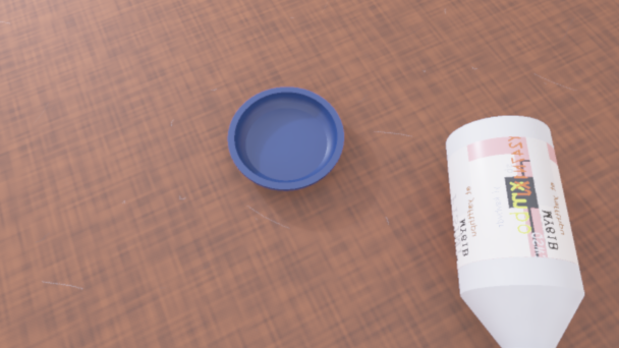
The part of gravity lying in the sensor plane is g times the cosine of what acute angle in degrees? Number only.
66

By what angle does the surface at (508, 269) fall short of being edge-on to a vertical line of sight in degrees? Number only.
60

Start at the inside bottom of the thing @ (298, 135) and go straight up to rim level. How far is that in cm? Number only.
1.3

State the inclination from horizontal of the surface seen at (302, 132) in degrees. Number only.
0

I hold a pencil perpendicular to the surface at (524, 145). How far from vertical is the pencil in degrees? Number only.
4

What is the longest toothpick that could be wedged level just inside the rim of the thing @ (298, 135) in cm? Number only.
7.8

